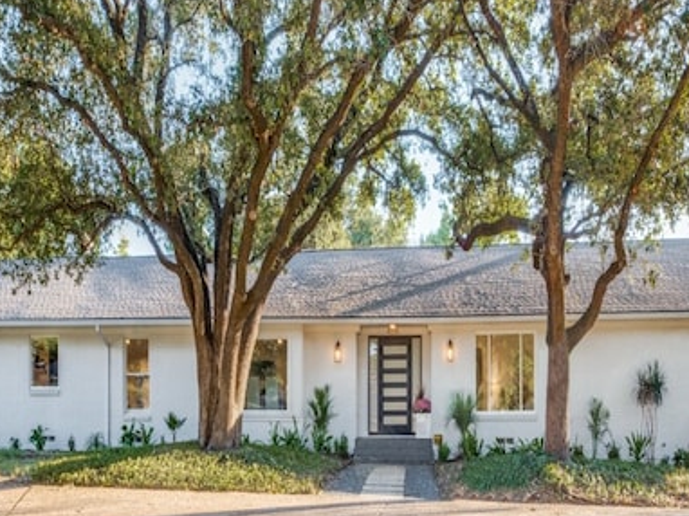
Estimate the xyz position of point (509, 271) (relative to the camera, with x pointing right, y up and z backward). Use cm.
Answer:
(369, -31, -1511)

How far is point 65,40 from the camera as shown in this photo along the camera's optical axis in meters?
9.12

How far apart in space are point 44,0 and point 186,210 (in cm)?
365

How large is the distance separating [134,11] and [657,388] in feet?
37.2

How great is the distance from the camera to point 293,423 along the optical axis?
44.7ft

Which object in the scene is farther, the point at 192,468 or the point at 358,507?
the point at 192,468

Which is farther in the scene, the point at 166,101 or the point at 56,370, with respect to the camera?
the point at 56,370

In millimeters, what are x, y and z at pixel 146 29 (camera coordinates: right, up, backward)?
(-3058, 3538, -10679)

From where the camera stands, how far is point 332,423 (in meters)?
13.6

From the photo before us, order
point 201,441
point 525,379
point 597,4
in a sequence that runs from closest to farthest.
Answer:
point 597,4, point 201,441, point 525,379

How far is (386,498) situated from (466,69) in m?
6.89

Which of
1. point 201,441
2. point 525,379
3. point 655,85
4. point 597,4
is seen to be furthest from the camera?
point 525,379

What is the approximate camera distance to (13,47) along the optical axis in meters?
9.31

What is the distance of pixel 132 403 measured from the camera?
1430cm

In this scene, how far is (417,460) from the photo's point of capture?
508 inches

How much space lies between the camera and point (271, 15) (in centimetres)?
951

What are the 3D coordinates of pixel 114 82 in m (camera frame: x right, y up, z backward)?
(-3.05, 2.34, -9.16)

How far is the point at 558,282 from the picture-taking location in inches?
399

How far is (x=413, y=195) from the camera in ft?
40.0

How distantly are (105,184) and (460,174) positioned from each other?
5.82 m

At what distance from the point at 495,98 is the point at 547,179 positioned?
1.72 meters

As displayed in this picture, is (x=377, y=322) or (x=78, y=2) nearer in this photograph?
(x=78, y=2)

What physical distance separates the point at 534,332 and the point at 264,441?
5.85 m
